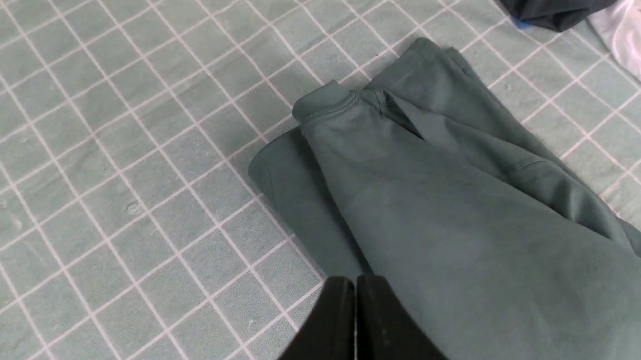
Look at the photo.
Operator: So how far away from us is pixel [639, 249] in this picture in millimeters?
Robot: 400
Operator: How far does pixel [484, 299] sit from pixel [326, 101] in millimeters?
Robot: 204
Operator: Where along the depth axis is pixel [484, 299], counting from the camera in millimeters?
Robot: 396
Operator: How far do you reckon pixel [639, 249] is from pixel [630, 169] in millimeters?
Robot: 96
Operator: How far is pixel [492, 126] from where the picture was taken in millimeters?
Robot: 451
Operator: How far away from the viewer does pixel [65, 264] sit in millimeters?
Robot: 435
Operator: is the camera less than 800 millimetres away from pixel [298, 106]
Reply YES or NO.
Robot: YES
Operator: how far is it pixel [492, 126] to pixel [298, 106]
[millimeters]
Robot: 177
